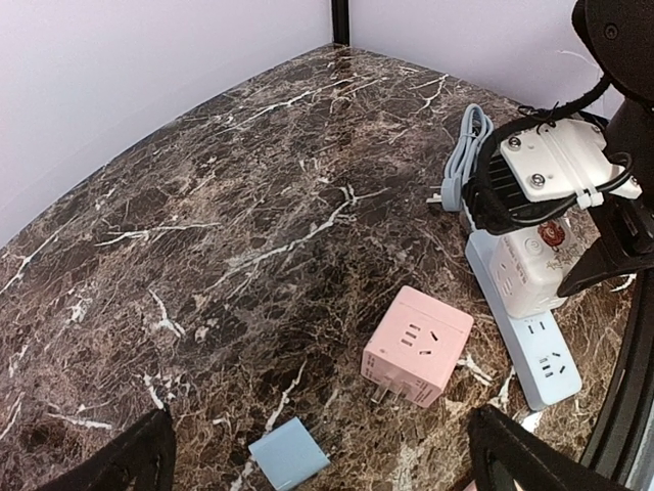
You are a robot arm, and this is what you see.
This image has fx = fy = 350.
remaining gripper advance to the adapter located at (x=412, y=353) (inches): 4
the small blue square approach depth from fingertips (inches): 3
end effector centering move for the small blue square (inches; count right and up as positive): [-1, -5]
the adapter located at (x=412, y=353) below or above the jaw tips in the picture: above
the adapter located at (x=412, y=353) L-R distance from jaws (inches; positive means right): 2
